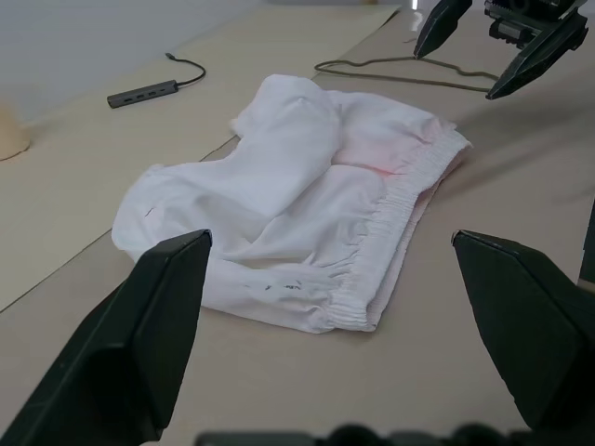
Input: Depth to the spot at <527, 398>, please.
A. 7.1cm
B. 3.5cm
C. 14.4cm
D. 29.4cm
Output: A
Input: Depth estimate for the spot at <338, 237>, please.
A. 30.2cm
B. 62.0cm
Output: A
Input: whether the spot at <460, 250> is farther from the viewer than the spot at <408, 117>
A. Yes
B. No
Output: B
Input: please estimate depth for the spot at <529, 344>
A. 2.5cm
B. 7.0cm
C. 4.2cm
D. 1.5cm
Output: B
Input: Range to the spot at <509, 245>?
A. 8.2cm
B. 14.2cm
C. 4.8cm
D. 24.5cm
Output: A
Input: What's the camera's distance to the spot at <140, 282>?
A. 10.2cm
B. 7.0cm
Output: B
